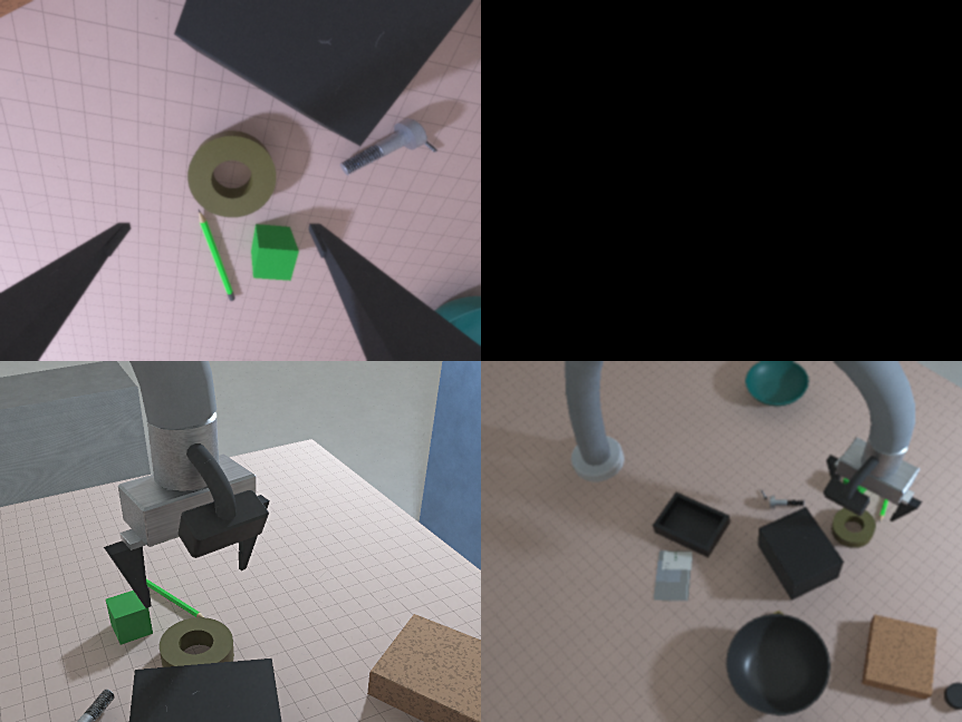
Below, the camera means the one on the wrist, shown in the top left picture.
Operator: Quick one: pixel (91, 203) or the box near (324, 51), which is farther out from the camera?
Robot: Pixel (91, 203)
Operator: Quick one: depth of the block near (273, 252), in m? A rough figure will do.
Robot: 0.18m
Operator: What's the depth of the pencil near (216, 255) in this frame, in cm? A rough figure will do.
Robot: 22cm
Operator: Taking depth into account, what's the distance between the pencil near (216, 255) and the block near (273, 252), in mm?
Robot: 63mm
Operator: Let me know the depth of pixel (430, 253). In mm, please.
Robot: 227mm
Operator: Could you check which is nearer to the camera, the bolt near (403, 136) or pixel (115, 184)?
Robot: The bolt near (403, 136)
